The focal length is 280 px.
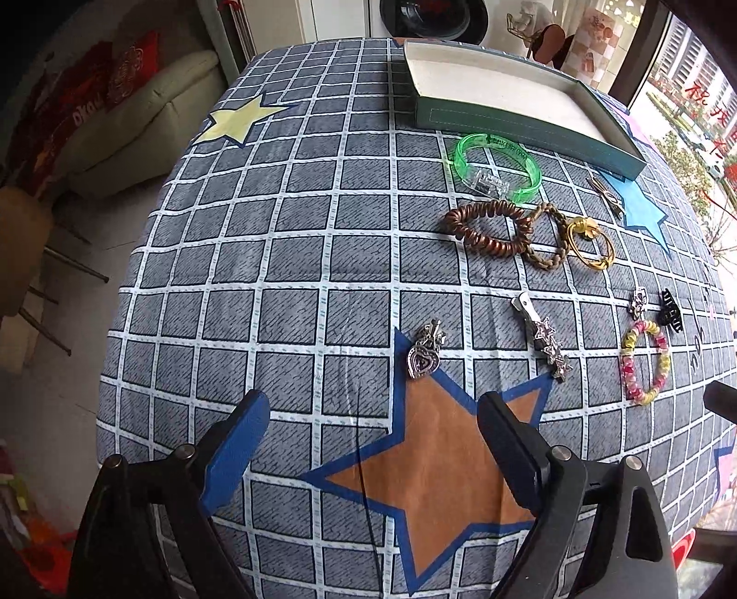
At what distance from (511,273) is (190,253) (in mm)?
237

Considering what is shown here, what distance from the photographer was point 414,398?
151 mm

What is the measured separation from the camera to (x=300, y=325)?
0.544 feet

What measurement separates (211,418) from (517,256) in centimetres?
22.9

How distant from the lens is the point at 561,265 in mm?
174

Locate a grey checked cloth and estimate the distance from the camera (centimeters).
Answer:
(300, 240), 18.2 centimeters

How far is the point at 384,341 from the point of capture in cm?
16.1

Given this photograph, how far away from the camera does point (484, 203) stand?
0.568 ft

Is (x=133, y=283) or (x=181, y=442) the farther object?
(x=133, y=283)

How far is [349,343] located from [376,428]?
0.050 metres

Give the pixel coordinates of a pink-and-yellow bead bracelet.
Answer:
[645, 362]

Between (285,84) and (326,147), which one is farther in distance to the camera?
(285,84)

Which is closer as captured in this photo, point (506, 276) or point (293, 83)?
point (506, 276)

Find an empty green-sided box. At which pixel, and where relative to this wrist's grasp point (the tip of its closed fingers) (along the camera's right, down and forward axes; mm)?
(521,121), offset (139, -214, 60)

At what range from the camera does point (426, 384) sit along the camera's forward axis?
15.3cm

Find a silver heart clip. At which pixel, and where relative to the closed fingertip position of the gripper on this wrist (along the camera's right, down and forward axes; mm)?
[424, 357], offset (29, -11, 23)

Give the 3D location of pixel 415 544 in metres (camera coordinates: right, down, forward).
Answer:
(0.025, 0.132, 0.123)

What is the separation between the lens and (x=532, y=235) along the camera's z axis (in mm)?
182

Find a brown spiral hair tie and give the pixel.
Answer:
(488, 228)

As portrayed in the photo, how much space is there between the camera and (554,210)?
0.599 ft

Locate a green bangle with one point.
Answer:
(496, 168)

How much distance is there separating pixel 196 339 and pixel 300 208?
0.119m

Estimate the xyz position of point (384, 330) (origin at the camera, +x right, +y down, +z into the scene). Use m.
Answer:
(0.007, 0.009, 0.163)
